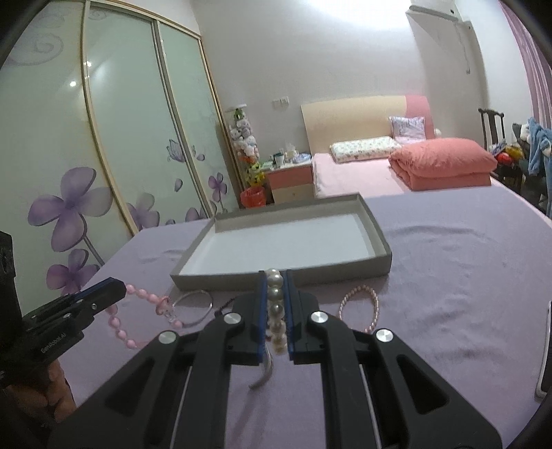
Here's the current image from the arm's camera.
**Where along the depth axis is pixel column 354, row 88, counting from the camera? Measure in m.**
1.775m

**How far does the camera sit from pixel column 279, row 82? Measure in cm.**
187.3cm

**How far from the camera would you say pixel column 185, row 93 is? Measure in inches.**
57.9in

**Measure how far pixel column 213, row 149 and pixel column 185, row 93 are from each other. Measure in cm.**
64.5cm

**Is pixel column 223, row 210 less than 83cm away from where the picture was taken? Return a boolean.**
false

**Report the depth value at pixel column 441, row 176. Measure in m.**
0.911m

